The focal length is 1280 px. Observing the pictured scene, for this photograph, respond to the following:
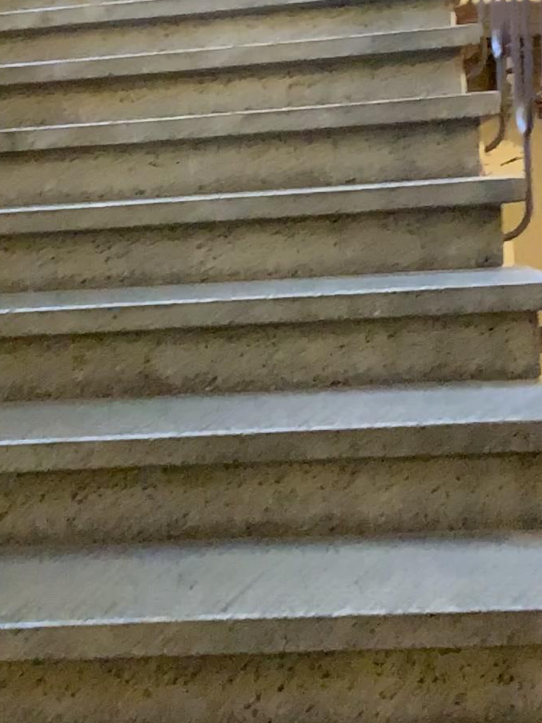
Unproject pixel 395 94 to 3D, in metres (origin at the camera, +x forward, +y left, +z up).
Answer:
(2.75, -0.27, 0.58)

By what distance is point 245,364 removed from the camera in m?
2.16

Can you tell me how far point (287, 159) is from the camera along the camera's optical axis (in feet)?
8.60

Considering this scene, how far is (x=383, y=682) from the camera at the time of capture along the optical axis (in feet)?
5.30

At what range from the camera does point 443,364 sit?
84.5 inches

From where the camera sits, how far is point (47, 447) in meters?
1.93

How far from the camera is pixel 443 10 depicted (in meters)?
3.06

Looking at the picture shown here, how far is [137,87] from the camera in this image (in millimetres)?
2911

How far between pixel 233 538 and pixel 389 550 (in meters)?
0.24

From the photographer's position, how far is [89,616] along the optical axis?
1.60 meters

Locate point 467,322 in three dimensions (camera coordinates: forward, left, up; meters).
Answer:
(2.16, -0.33, 0.07)

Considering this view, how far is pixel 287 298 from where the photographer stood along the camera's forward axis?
86.1 inches

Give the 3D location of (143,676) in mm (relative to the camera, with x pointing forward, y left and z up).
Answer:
(1616, 160, -391)
